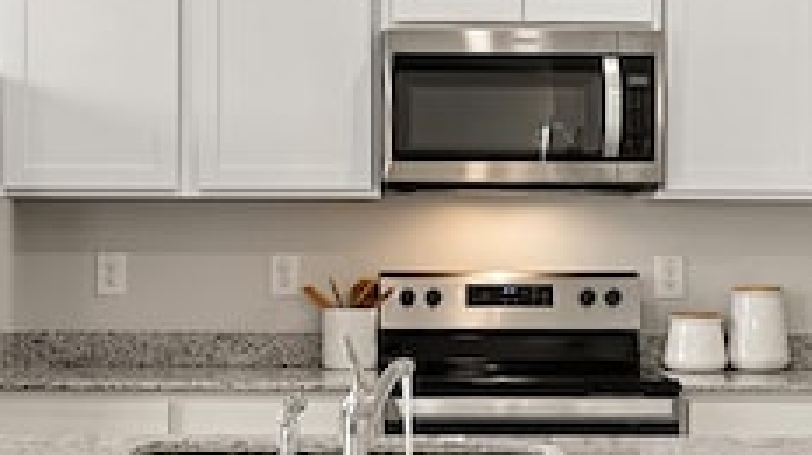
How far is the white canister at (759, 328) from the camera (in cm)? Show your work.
Opposite edges: (759, 285), (759, 373)
True size: about 24.6 cm
Size in pixels = 373 - 285 = 88 px
Focal length: about 1690 px
Depth = focal length * true size / size in pixels = 1690 * 24.6 / 88 = 472.4 cm
